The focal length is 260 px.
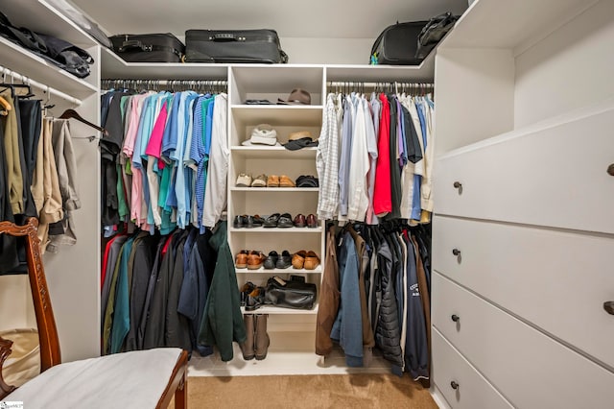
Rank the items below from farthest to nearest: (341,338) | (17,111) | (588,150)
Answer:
1. (341,338)
2. (17,111)
3. (588,150)

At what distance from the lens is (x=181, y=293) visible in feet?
5.13

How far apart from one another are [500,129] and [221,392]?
2.15 m

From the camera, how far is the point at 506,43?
1.39 m

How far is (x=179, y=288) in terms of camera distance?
160 centimetres

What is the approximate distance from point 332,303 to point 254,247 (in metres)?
0.79

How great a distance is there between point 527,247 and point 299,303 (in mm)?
1250

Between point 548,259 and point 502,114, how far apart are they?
3.22 ft

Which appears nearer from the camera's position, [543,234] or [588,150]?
[588,150]

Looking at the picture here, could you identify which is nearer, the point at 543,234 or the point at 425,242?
the point at 543,234

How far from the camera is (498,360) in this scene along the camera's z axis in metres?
0.98

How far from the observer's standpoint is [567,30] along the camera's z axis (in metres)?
1.15

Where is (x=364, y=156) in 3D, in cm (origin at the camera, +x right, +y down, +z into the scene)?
(33, -28, 153)

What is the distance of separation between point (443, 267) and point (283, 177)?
1.10 metres

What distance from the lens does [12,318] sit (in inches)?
56.2

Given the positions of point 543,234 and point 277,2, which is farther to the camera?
point 277,2

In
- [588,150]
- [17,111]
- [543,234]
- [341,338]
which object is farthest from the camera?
[341,338]

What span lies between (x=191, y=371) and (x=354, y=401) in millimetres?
1007

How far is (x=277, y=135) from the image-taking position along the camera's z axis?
2.08 m

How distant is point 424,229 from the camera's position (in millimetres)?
1725

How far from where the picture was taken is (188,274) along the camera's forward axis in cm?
159

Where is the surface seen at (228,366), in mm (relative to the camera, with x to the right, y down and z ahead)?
(-496, 1026, 1662)

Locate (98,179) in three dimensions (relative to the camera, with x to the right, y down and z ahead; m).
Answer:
(-1.17, -0.14, 1.47)
